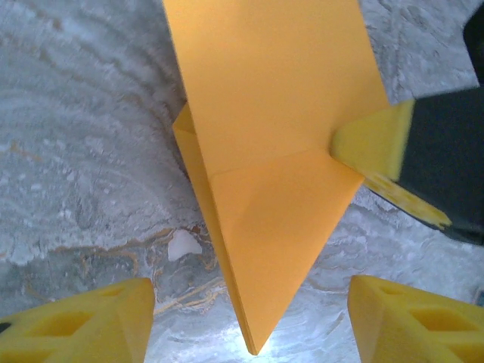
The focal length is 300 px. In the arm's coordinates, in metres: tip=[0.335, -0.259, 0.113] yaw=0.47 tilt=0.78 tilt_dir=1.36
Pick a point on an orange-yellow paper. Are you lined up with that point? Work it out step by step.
Orange-yellow paper: at (277, 71)
Spot straight below the gripper: (163, 260)
Error right in the image ~ 0.029 m
Error up in the image ~ 0.093 m
Image right, in the arm's axes = (cos(yaw), sin(yaw)) = (cos(0.47), sin(0.47)) = (0.892, 0.453)
Image up, in the arm's axes = (-sin(yaw), cos(yaw)) = (-0.453, 0.892)
Move = error right * image right + error up * image up = 0.029 * (0.892, 0.453) + 0.093 * (-0.453, 0.892) = (-0.016, 0.096) m
Goal = tip + move = (0.335, -0.259) + (-0.016, 0.096) = (0.319, -0.163) m
Distance to move = sqrt((-0.016)**2 + 0.096**2) = 0.097 m
Lined up (within 0.02 m)? 0.097 >= 0.02, so no
